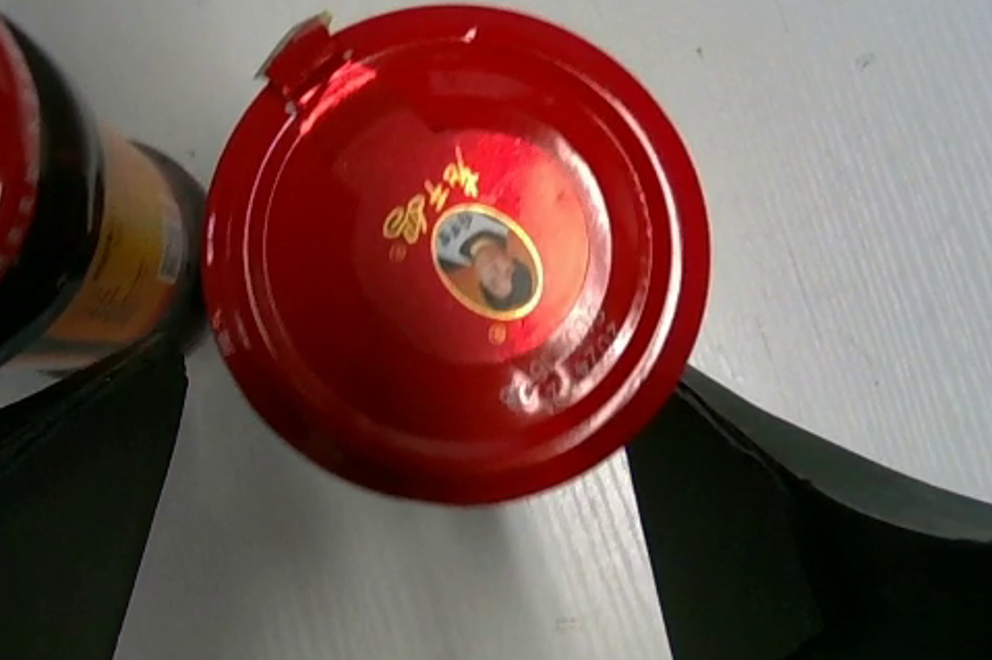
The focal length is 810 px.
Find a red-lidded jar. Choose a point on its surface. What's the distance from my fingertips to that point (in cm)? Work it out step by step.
Where the fingertips would meet: at (398, 357), depth ≈ 14.9 cm
Red-lidded jar: at (458, 245), depth ≈ 10.0 cm
Ahead = object depth − fingertip depth = 10.0 − 14.9 = -4.9 cm
Right of the fingertips ≈ 0.9 cm
Down from the fingertips ≈ -1.9 cm
Distance = √(ahead² + right² + down²) = √((-4.9)² + 0.9² + (-1.9)²) = 5.3 cm
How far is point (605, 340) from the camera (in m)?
0.10
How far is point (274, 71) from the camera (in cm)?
10.1
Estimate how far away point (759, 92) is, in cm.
24.6
